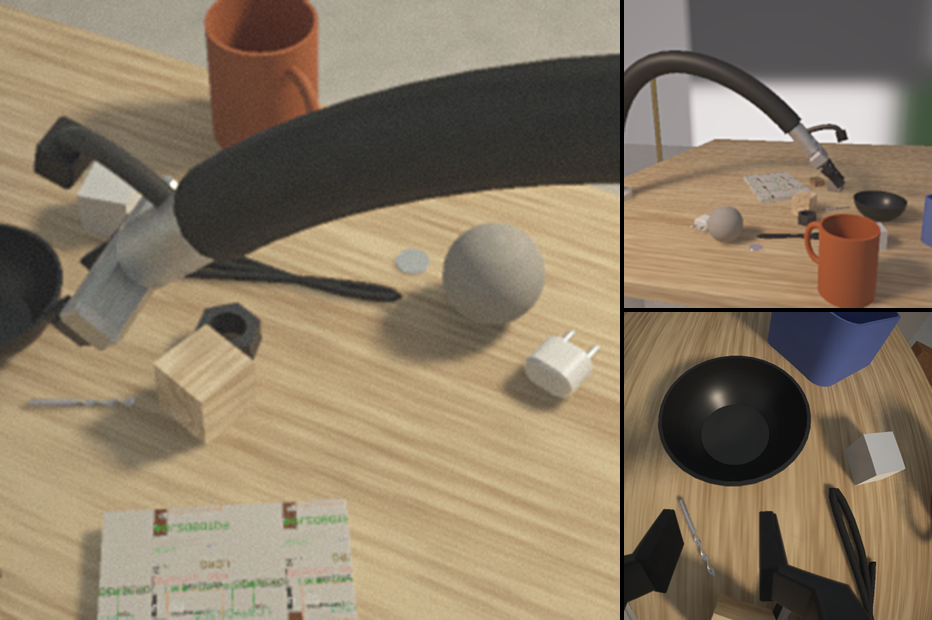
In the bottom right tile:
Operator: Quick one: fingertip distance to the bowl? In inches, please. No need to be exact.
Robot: 5 in
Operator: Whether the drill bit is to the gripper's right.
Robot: no
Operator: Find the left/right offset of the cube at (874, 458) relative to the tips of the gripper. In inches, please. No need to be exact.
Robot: 4 in to the right
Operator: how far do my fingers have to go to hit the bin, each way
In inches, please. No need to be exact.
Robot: 3 in to the right, then 4 in up, then 5 in forward
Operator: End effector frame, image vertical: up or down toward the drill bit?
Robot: down
